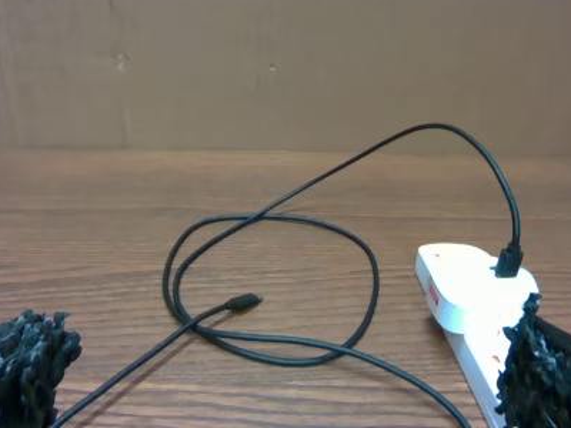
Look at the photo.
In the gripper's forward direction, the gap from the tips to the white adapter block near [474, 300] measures 6.5 inches.
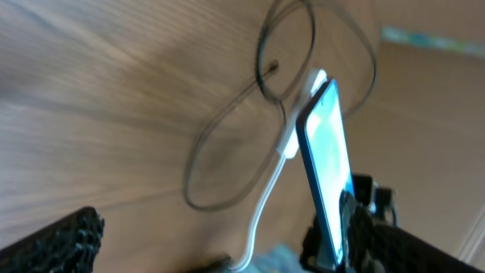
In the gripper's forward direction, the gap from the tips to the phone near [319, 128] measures 3.7 inches.
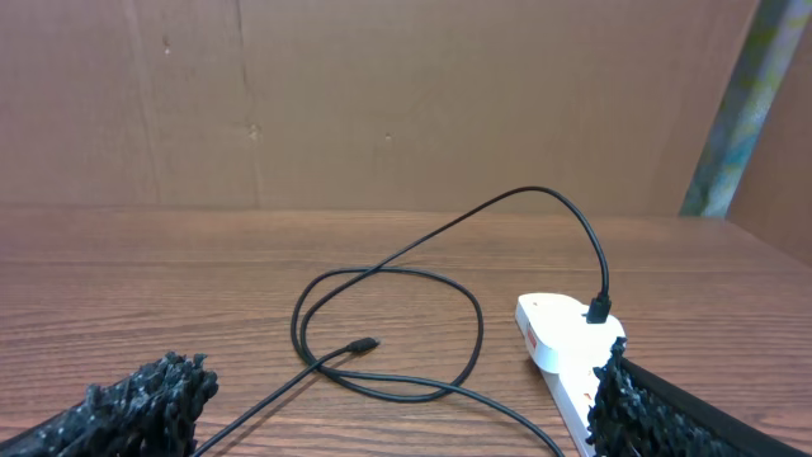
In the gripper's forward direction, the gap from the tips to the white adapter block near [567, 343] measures 6.5 inches.
